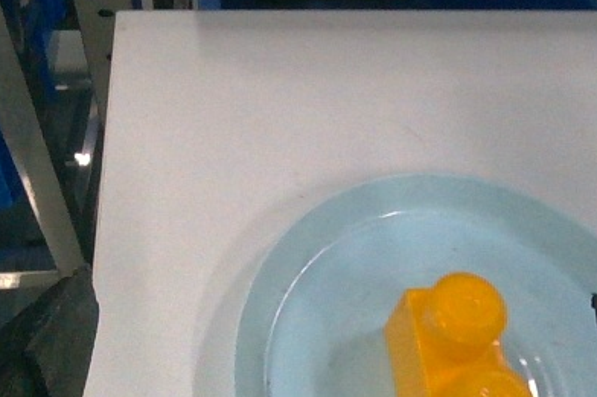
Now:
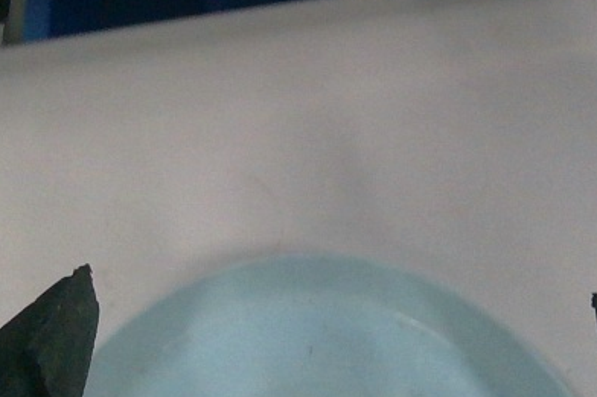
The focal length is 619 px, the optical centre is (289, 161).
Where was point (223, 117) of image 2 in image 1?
[382, 83]
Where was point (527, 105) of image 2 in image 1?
out of view
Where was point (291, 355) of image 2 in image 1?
[439, 246]
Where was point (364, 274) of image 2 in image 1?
[499, 198]
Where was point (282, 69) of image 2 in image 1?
[428, 55]
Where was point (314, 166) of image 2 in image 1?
[454, 126]
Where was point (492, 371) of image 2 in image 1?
[594, 279]
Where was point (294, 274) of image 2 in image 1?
[445, 190]
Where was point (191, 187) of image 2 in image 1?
[359, 127]
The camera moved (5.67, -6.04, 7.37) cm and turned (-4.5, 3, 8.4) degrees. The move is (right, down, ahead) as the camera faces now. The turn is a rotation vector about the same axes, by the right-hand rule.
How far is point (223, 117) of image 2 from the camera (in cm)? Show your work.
Same point in image 1: (382, 83)
Lens distortion: small
Without the rotation = (382, 83) rotated by (4.5, -3, -8.4) degrees = (334, 23)
Parallax in x = 334 - 223 = 111 px
Pixels from centre = 334 - 289 = 45 px
Depth = (focal length * move right - pixels from centre * move ahead) / parallax = (619 * 5.67 - 45 * 7.37) / 111 = (3509.73 - 331.65) / 111 = 3178.08 / 111 = 28.6 cm
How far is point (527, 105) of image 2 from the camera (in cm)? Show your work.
Same point in image 1: out of view, so can't triangulate
Depth by eye: about 29.7 cm
